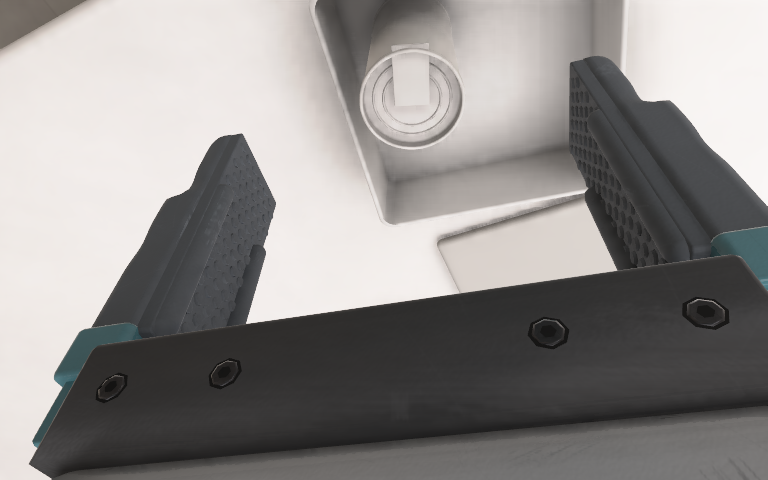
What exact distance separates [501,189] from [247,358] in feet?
0.764

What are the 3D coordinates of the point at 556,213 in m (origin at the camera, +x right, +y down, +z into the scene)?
(0.113, -0.017, 0.325)

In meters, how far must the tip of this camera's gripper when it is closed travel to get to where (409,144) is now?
0.058

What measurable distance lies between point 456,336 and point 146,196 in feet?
1.075

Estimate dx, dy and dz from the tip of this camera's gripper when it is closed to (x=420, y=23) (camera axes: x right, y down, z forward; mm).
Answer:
(8, -60, 56)

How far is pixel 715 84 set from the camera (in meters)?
0.273

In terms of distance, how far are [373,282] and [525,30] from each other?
0.680 ft

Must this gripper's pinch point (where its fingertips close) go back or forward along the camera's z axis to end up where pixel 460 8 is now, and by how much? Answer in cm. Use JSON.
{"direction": "forward", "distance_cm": 10.0}

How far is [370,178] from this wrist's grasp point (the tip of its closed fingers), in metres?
0.114

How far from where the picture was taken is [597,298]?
0.063m

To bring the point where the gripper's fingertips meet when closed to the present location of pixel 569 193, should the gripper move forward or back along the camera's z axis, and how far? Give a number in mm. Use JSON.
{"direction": "forward", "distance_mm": 114}

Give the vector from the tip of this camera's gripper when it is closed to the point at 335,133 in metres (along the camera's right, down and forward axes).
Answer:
(-0.036, -0.035, 0.152)

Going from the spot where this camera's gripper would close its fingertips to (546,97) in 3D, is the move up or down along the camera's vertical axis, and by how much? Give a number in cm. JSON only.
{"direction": "up", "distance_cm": 5.0}

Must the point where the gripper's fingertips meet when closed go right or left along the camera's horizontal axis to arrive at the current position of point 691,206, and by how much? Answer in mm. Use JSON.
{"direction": "right", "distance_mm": 45}

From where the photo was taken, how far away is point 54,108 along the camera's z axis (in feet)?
0.981

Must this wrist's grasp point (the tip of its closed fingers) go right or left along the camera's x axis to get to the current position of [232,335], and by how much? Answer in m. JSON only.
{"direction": "left", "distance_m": 0.029}

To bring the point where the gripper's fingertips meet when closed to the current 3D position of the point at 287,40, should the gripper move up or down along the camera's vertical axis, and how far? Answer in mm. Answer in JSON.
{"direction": "up", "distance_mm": 78}

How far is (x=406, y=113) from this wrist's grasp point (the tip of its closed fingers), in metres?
0.054

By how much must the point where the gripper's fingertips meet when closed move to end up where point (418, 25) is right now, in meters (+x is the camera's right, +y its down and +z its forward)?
(0.007, -0.058, 0.054)

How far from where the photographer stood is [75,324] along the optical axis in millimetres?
432
